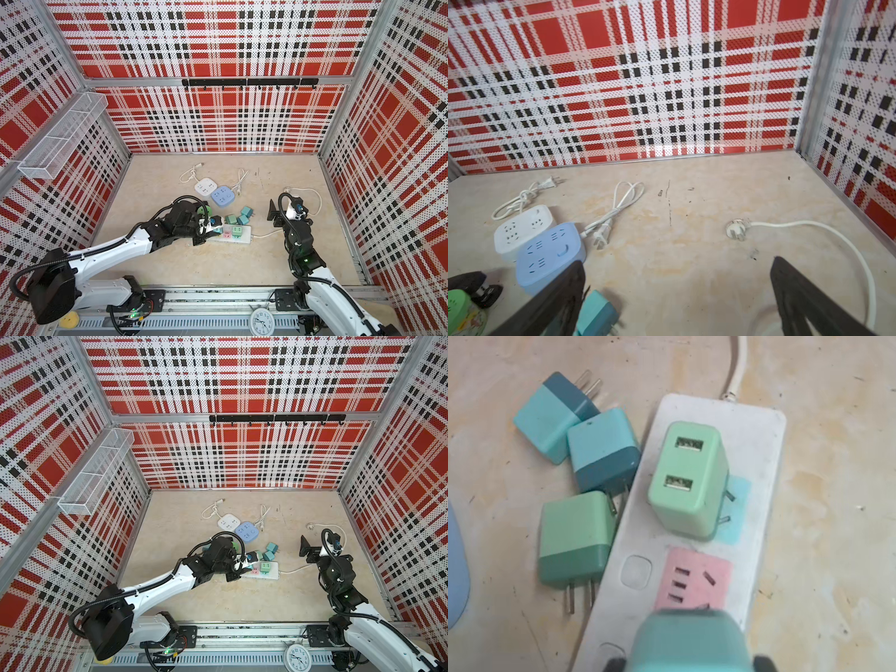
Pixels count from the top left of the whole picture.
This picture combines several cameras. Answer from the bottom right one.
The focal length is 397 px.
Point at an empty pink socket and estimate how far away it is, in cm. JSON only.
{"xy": [696, 588], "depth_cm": 19.9}
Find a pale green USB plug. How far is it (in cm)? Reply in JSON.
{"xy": [686, 480], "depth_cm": 17.2}
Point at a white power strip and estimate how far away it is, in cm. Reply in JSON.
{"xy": [757, 432], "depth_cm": 22.3}
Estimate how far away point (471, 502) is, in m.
0.280
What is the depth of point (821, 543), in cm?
22.2
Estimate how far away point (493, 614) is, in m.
0.246
